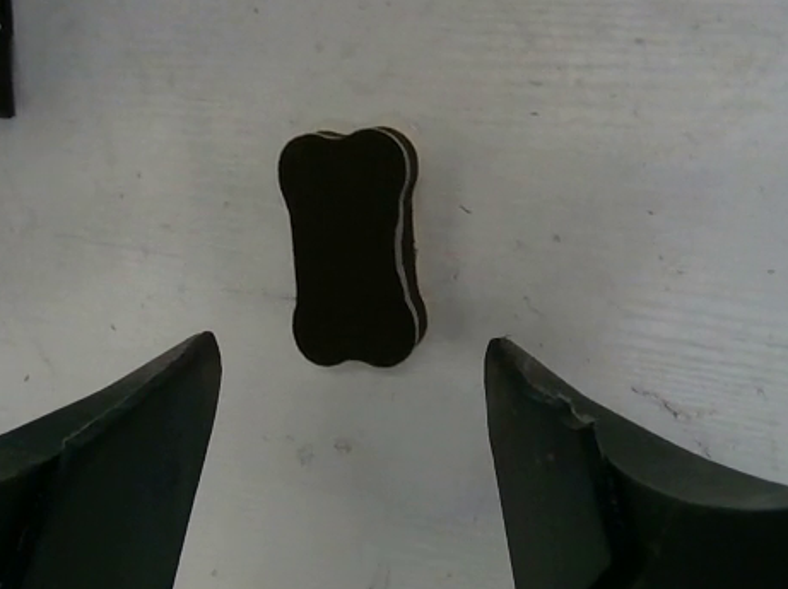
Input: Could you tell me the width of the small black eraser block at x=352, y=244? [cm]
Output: 3.7cm
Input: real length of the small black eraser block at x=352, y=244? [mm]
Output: 67mm
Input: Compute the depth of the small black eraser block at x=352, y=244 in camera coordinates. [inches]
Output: 7.8in
